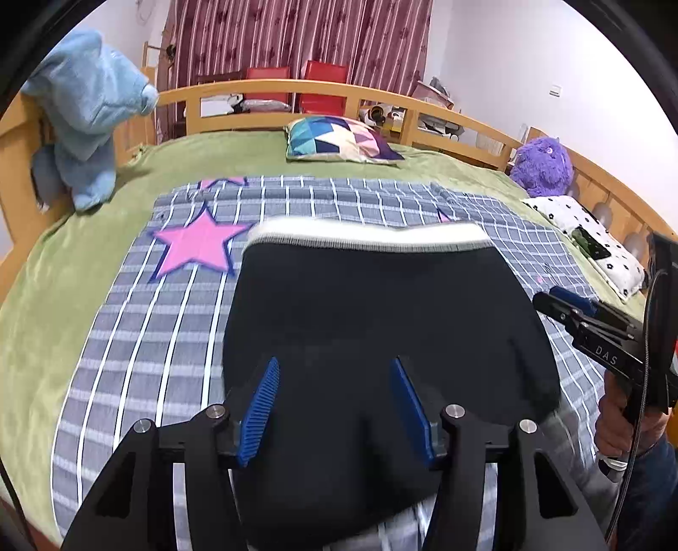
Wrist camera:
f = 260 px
For this image, determine the depth of point (311, 79). I need it in cm.
155.3 cm
From the camera's point of view, is point (179, 408) more than 10 cm away?
Yes
camera to point (182, 177) distance pls
I need it in cm.
54.0 cm
Which is at a greater distance from the camera, point (492, 493) or point (438, 83)?
Point (438, 83)
How much distance separates the camera from point (365, 219) (cm)?
44.4 cm
How far is point (182, 177) to point (365, 219) (cm)?
48.9 cm
